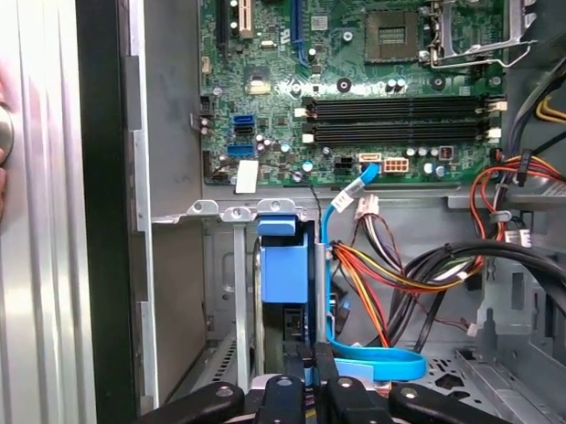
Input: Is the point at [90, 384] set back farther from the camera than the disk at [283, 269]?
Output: Yes
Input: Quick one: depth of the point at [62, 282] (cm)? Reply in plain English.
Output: Measured from the camera, the point at [62, 282] is 34 cm away.
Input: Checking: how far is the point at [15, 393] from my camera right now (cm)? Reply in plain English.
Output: The depth of the point at [15, 393] is 35 cm.
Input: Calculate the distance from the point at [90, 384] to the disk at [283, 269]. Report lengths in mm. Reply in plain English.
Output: In the real scene, the point at [90, 384] and the disk at [283, 269] are separated by 300 mm, point to point.
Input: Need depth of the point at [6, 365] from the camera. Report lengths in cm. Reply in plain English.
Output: The estimated depth of the point at [6, 365] from the camera is 35 cm.
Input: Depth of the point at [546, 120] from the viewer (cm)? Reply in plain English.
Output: The camera sees the point at [546, 120] at a depth of 26 cm.
